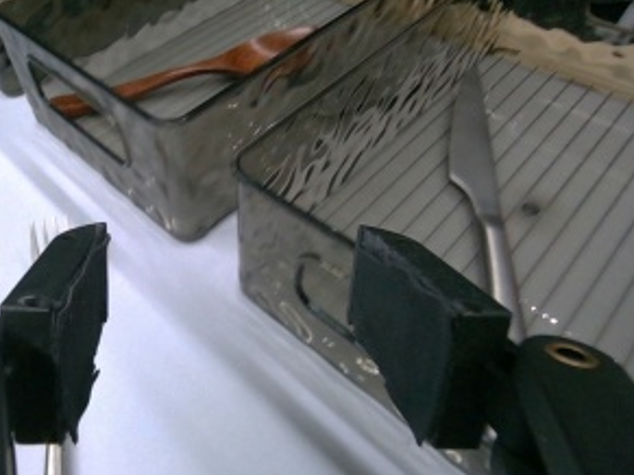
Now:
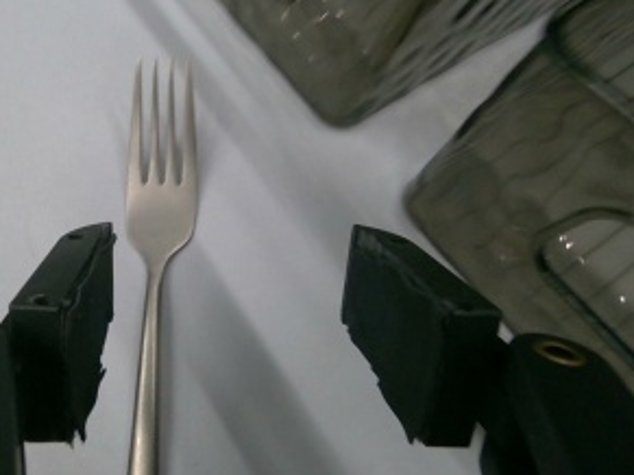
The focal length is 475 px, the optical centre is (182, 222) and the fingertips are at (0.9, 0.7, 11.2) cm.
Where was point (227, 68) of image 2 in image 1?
[106, 216]
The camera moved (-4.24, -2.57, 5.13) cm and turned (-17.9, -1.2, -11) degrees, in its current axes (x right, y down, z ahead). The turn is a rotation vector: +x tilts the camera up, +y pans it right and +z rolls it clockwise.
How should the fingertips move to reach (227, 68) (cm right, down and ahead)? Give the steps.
Match in image 1: (106, 216)
Lens distortion: small
Corrected for the turn = (106, 216) rotated by (17.9, 1.2, 11) degrees = (129, 48)
Shift in x = 129 - 227 = -98 px
Pixels from centre = 129 - 182 = -53 px
Depth = (focal length · move right - pixels from centre · move ahead) / shift = (475 · (-4.24) - (-53) · 5.13) / (-98) = (-2014 - (-271.89)) / (-98) = -1742.11 / (-98) = 17.8 cm
Right of the camera = (x - centre x) · depth / focal length = (227 - 182) · 17.8 / 475 = 1.7 cm
Down from the camera = (y - centre y) · depth / focal length = (68 - 222) · 17.8 / 475 = -5.8 cm
Offset = (right, down, depth) - fingertips = (1.7, -5.8, 17.8) - (0.9, 0.7, 11.2) = (0.8, -6.5, 6.6) cm
Is that point where the fingertips would close? no
